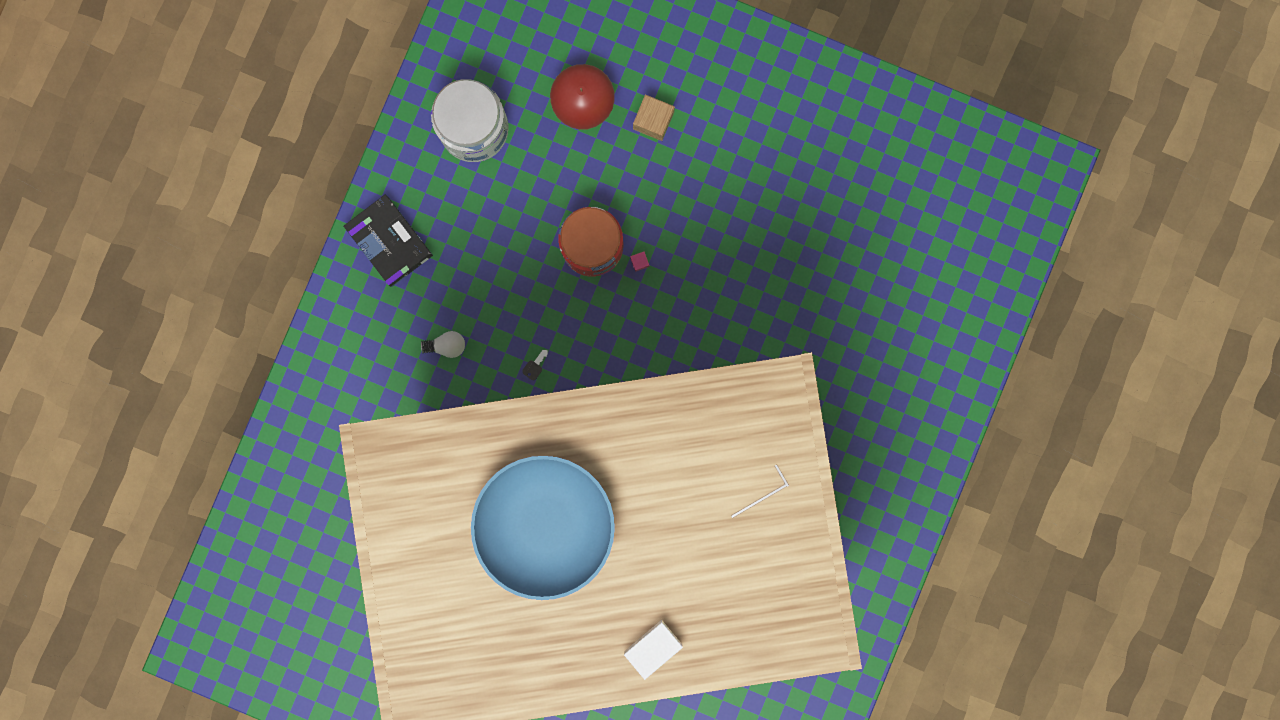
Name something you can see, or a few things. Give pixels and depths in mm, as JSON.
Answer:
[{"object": "jar", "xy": [470, 120], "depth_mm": 2005}, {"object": "bulb", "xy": [445, 345], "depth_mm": 2065}]

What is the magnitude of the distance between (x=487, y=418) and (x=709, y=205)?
2.193 ft

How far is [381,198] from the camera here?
6.819 ft

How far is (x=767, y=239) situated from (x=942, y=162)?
24.0cm

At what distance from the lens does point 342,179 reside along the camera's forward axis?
2926 millimetres

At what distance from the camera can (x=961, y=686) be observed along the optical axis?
2883 millimetres

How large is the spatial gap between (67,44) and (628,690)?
1.929 meters

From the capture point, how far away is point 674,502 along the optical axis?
1.524m

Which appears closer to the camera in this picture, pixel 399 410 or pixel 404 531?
pixel 404 531

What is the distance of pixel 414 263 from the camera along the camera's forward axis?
6.806 ft

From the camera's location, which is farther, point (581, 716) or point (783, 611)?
point (581, 716)

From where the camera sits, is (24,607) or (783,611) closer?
(783,611)

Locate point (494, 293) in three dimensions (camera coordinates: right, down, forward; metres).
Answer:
(-0.182, -0.083, 2.100)

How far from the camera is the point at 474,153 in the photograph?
204.2 centimetres

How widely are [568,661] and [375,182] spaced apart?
2.674ft

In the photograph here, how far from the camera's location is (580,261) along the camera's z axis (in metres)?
2.008

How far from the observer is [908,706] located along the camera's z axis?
2.881 meters

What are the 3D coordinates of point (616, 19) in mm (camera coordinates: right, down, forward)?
(-30, -429, 2118)
